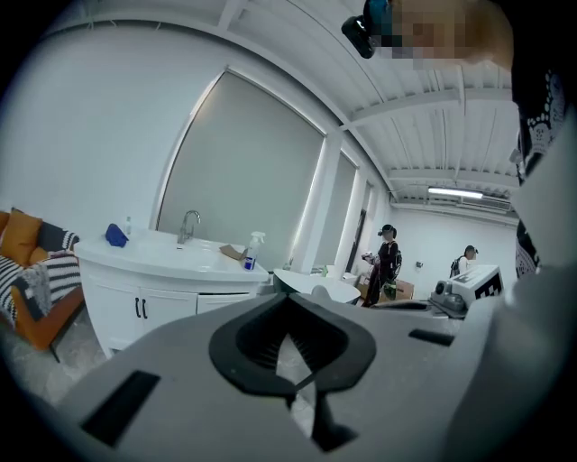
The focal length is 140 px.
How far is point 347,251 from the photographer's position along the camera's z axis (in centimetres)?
243.5

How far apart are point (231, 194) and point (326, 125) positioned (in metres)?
1.73

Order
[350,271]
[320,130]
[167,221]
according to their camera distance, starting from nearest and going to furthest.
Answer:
[167,221] → [320,130] → [350,271]

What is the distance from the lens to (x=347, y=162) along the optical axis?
2.36m

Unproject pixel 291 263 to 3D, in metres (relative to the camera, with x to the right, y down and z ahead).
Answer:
(0.063, 0.508, 1.871)

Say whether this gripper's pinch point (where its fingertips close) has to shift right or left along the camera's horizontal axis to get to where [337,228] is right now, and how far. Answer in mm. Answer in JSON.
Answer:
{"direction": "right", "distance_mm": 919}

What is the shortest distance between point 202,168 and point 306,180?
129.7cm

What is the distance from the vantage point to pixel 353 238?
2.44 m

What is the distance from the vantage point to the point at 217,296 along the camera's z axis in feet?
2.15

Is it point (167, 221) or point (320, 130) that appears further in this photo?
point (320, 130)

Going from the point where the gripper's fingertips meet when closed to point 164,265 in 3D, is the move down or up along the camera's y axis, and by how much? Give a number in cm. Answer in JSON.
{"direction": "down", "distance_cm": 11.4}

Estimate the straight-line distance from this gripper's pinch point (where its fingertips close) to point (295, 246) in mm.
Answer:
1789

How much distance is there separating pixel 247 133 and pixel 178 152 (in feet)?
2.30

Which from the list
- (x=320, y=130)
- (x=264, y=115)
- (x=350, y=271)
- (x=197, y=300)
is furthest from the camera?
(x=350, y=271)

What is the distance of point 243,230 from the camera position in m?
1.40

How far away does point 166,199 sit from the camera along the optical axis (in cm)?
91.3

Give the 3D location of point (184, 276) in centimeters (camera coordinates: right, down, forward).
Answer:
(-47.7, 22.7, 52.4)

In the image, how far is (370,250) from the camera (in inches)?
121.72

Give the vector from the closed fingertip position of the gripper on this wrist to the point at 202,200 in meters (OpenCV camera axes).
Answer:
(-0.775, -0.299, 0.994)

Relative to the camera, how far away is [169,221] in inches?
37.39

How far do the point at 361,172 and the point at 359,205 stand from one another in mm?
723

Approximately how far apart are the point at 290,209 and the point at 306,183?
1.504ft

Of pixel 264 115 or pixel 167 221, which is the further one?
pixel 264 115

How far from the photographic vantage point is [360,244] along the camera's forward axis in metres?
3.08

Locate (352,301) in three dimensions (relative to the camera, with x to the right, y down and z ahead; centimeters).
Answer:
(72.0, 81.2, 129.8)

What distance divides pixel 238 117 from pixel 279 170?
73.8 centimetres
